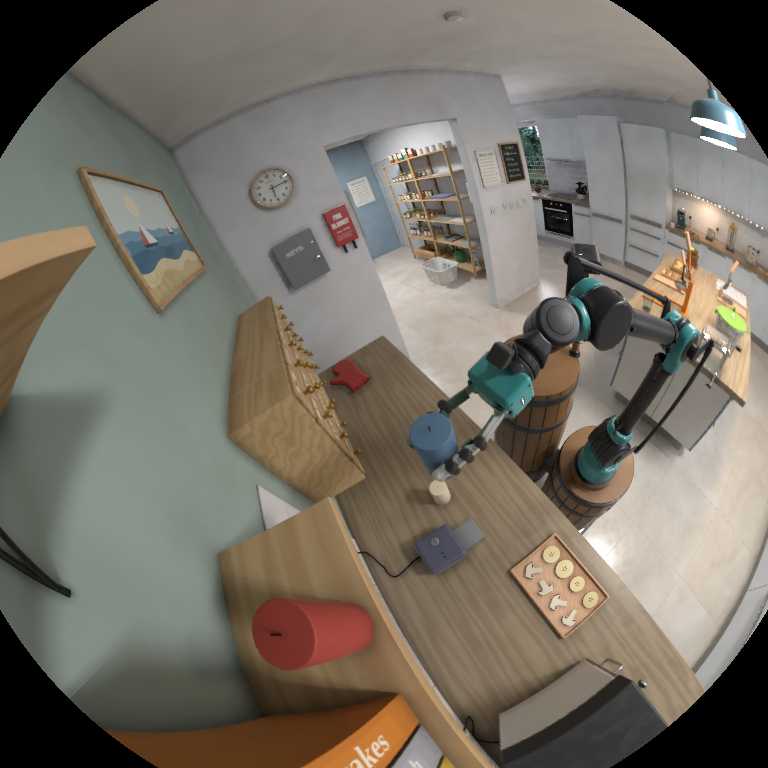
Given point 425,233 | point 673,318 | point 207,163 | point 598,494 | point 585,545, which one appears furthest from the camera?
point 425,233

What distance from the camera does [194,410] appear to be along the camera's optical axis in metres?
0.432

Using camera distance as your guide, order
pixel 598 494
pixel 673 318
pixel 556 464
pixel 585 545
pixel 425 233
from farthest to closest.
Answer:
pixel 425 233 > pixel 556 464 > pixel 598 494 > pixel 585 545 > pixel 673 318

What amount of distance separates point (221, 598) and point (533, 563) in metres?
0.782

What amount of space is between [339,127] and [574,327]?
2072mm

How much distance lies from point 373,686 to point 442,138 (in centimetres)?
432.2

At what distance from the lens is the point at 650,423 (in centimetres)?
131.6

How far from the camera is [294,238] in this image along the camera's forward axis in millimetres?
1569

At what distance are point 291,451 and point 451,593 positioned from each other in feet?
2.056

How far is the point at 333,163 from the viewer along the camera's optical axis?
398.4 cm

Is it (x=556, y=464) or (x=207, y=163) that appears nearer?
(x=556, y=464)

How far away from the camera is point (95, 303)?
231 mm

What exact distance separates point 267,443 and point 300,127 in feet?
6.570

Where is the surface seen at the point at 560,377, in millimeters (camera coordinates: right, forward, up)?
(651, 844, 24)

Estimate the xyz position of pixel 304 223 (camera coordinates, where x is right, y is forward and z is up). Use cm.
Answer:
(-56.3, 161.0, 113.6)

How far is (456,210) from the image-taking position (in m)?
3.350

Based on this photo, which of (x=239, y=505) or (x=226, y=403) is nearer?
(x=239, y=505)

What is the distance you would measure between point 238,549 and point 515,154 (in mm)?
3396

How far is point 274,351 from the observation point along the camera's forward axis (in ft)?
2.260

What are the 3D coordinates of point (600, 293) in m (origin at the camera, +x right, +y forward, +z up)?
(0.315, 0.286, 0.132)

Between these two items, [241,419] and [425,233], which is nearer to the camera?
[241,419]

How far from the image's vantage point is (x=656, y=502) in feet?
3.240

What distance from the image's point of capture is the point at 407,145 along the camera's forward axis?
10.110 ft
